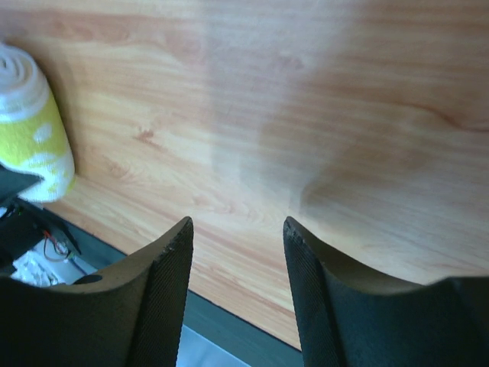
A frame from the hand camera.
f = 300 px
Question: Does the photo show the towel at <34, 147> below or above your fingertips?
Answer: Above.

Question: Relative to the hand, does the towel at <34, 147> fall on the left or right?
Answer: Left.

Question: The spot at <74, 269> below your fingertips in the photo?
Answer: Yes.

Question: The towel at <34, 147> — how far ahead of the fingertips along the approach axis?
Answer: Roughly 7.5 centimeters.

